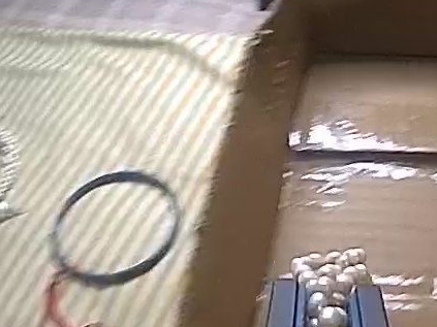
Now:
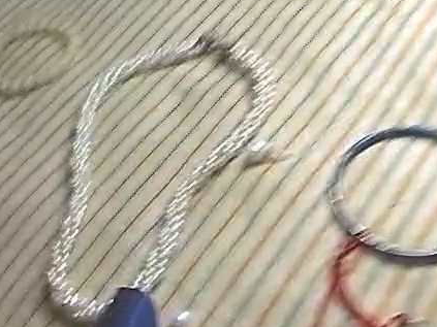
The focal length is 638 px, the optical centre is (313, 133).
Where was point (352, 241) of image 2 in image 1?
[63, 272]
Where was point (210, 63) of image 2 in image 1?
out of view
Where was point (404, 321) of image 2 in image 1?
out of view
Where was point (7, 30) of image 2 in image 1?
out of view
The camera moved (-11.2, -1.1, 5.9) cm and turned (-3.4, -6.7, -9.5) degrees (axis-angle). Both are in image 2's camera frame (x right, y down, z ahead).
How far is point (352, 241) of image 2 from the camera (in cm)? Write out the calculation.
Same point in image 1: (63, 272)
Lens distortion: too large to triangulate
Depth ≈ 25.0 cm
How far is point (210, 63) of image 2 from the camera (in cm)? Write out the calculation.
Same point in image 1: out of view, so can't triangulate
Depth ≈ 33.2 cm
